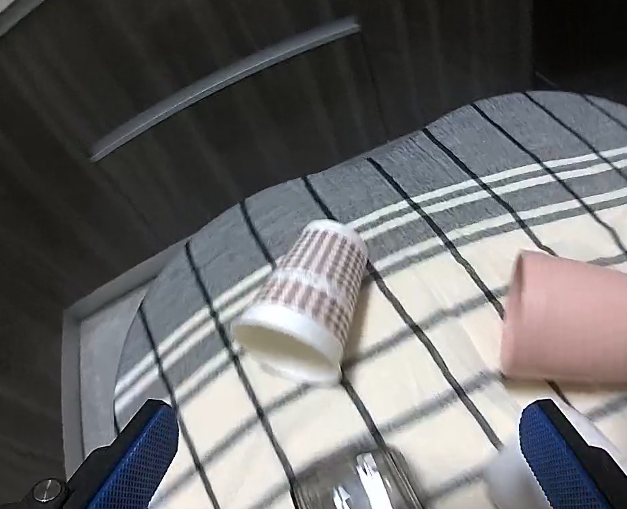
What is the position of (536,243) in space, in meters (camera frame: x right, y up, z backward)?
(0.166, 0.011, -0.280)

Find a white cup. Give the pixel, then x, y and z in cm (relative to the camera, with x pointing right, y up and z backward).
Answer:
(523,496), at (9.6, -11.2, -15.1)

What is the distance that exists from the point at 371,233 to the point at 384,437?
6.38 inches

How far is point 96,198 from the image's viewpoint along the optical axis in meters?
0.83

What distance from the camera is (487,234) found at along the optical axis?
0.30 m

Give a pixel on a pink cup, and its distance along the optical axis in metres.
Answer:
(590, 327), 0.177 metres

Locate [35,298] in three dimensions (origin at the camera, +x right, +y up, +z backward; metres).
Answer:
(-0.744, -0.099, -0.923)

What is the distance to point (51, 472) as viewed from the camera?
69.1 cm

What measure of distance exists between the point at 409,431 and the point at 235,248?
219mm

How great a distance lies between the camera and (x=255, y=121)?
83.0 cm

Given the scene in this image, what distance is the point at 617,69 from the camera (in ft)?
1.88

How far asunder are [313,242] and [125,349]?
20.9 cm

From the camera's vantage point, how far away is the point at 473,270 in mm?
285

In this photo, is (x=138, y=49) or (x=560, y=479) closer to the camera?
(x=560, y=479)

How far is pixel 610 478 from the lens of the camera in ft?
0.20

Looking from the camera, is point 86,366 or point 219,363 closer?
point 219,363

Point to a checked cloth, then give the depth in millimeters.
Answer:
(489, 179), 328 millimeters

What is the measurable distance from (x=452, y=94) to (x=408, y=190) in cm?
69.9

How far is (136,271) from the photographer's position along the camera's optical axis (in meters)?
1.02

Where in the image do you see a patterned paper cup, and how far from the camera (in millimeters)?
(307, 293), 244 millimeters
